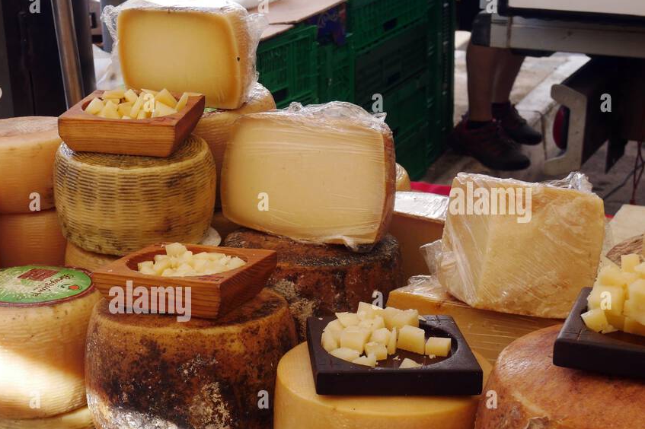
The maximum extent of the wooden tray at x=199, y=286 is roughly 0.17 m.
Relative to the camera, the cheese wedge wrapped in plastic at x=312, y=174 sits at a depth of 1.55 m.
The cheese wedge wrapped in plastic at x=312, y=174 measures 0.19 m across.
